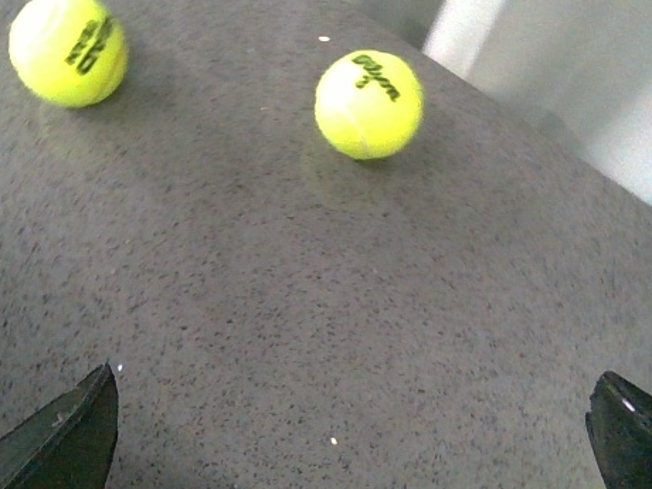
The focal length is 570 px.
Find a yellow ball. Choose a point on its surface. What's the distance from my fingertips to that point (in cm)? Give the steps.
Where the fingertips would meet: pixel (342, 384), depth ≈ 10.0 cm
Yellow ball: pixel (65, 41), depth ≈ 32.8 cm
Forward = object depth - fingertip depth = 32.8 - 10.0 = 22.8 cm
Right of the fingertips ≈ -14.4 cm
Down from the fingertips ≈ -14.9 cm
Distance = √(forward² + right² + down²) = √(22.8² + (-14.4)² + (-14.9)²) = 30.8 cm
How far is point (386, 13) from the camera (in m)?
0.48
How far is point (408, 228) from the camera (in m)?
0.37
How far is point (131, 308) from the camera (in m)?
0.32
